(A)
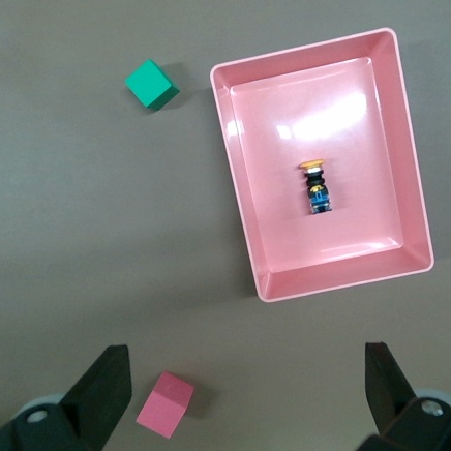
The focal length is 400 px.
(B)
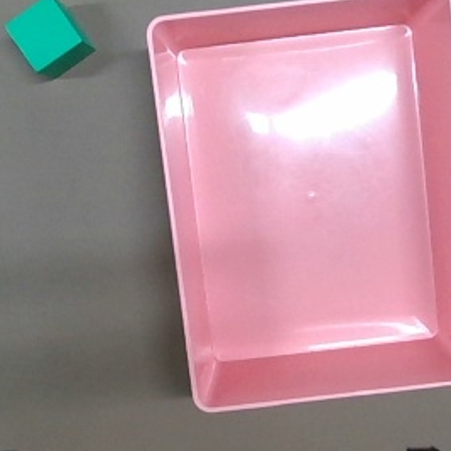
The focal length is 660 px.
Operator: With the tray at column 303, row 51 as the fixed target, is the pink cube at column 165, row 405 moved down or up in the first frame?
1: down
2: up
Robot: 2
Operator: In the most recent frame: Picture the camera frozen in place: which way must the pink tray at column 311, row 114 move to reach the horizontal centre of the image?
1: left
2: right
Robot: 1
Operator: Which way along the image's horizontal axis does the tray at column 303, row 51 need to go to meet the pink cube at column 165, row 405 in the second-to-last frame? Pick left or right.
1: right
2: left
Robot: 2
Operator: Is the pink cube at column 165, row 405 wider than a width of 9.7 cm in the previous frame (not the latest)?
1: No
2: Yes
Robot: 1
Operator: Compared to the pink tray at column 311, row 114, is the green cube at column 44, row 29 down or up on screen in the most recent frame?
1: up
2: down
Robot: 1
